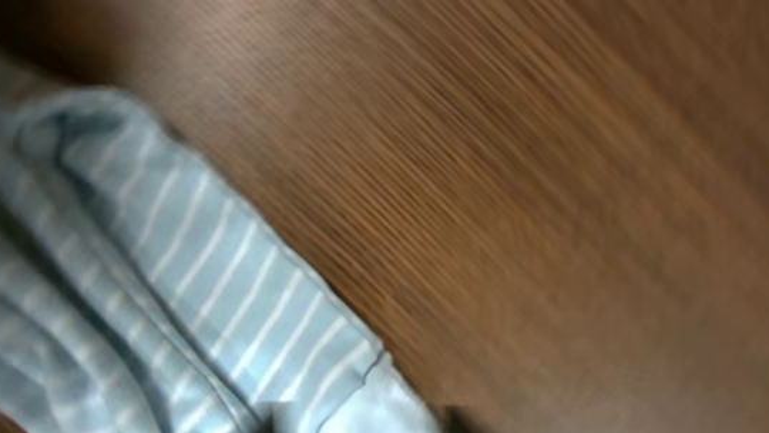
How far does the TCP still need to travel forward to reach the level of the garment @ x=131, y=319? 51 mm forward.
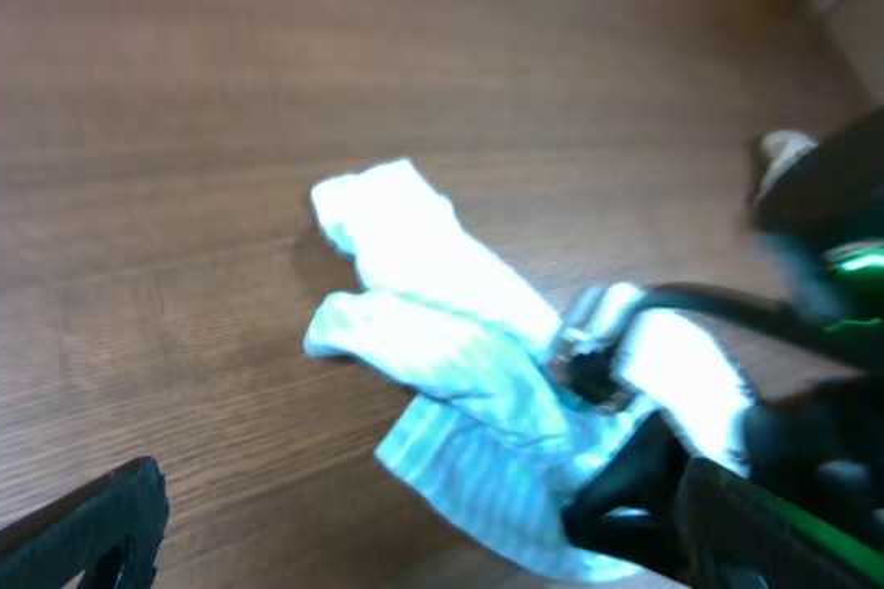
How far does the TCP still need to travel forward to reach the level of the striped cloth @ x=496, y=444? 134 mm forward.
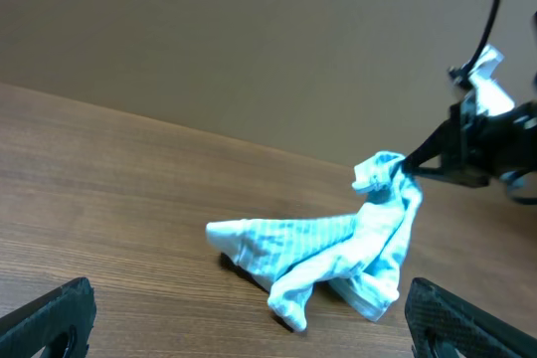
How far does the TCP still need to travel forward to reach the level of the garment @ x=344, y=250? 188 mm forward.
